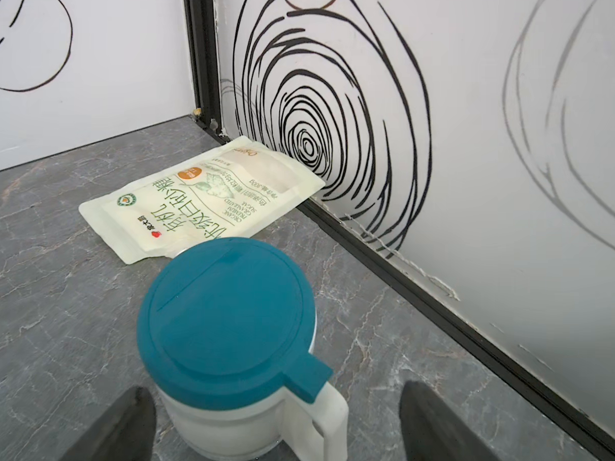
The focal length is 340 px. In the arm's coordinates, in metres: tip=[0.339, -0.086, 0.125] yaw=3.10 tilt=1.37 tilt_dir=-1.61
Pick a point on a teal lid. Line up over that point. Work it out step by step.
Teal lid: at (227, 320)
Where the gripper would land: below the picture
Offset right in the picture ≈ -0.021 m
Offset up in the picture ≈ 0.050 m
Picture right, in the arm's axes = (cos(yaw), sin(yaw)) = (cos(3.10), sin(3.10)) = (-0.999, 0.042)
Picture up, in the arm's axes = (-sin(yaw), cos(yaw)) = (-0.042, -0.999)
Move = offset right · picture right + offset up · picture up = -0.021 · (-0.999, 0.042) + 0.050 · (-0.042, -0.999) = (0.019, -0.051) m
Goal = tip + move = (0.339, -0.086) + (0.019, -0.051) = (0.358, -0.137) m
Distance to move = √(0.019² + (-0.051)²) = 0.054 m
Lined up to begin with (within 0.02 m)? 0.054 ≥ 0.02, so no
